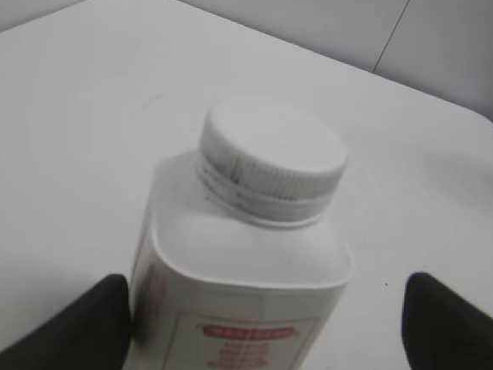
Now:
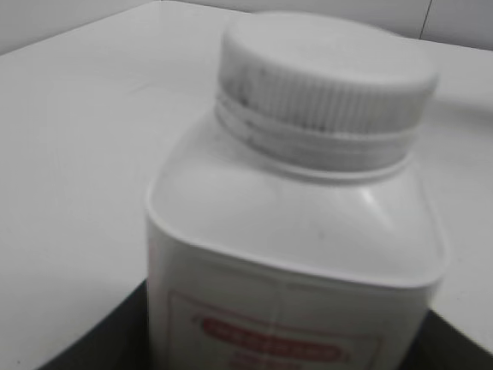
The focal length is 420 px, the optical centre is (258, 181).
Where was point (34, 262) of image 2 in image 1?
hidden
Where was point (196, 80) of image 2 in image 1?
[201, 94]
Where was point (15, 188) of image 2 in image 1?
[74, 205]
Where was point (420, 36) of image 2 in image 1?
[374, 70]
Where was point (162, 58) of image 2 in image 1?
[161, 63]
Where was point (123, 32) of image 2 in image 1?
[113, 22]
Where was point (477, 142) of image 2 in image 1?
[438, 189]
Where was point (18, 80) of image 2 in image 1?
[26, 71]
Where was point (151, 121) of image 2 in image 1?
[176, 138]
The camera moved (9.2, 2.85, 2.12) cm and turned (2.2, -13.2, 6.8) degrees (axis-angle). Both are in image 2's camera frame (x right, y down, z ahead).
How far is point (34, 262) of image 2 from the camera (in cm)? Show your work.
Same point in image 1: hidden, so can't triangulate
Depth by eye ≈ 19.5 cm
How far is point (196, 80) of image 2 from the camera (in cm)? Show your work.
Same point in image 1: (201, 94)
Lens distortion: small
With the camera's turn undone = (201, 94) rotated by (-2.2, 13.2, -6.8) degrees = (289, 113)
Shift in x = 289 - 196 = 93 px
Pixels from centre = 289 - 258 = 31 px
Depth = (focal length × move right - pixels from centre × move ahead) / shift = (420 × 9.2 - 31 × 2.12) / 93 = (3864 - 65.72) / 93 = 3798.28 / 93 = 40.8 cm
